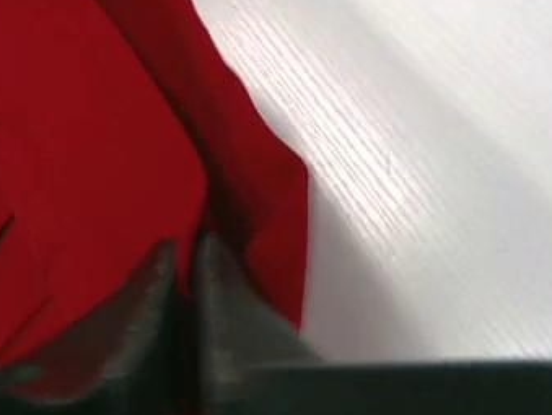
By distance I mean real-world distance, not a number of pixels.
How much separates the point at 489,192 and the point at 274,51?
0.406 ft

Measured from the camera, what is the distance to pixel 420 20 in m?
0.31

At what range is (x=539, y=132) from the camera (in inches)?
11.52

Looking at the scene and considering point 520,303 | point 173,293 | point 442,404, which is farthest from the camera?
point 520,303

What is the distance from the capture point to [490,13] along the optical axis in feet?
1.00

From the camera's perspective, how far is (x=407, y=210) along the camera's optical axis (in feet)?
0.98

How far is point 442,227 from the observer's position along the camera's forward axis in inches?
11.65

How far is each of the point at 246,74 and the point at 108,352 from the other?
26.1 centimetres

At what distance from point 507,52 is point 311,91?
0.09 meters

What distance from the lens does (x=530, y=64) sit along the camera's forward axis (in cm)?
29.8

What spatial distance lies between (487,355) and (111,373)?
241 mm

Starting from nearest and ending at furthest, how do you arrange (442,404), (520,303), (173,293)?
(442,404)
(173,293)
(520,303)

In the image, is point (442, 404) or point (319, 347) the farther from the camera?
point (319, 347)

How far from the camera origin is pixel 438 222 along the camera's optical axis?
11.67 inches

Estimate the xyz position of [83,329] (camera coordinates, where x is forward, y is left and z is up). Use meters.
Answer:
(0.091, 0.027, -0.017)

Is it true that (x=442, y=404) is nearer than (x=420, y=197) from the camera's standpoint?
Yes

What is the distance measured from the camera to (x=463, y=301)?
0.950ft

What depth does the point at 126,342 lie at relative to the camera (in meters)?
0.09

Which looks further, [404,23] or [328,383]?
[404,23]

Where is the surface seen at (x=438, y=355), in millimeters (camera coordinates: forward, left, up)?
(288, -69, -63)

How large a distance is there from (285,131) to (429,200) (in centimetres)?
7.6

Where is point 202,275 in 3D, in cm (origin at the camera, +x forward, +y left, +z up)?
(11.6, 1.3, -1.2)

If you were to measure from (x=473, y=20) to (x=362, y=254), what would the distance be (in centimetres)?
12.2
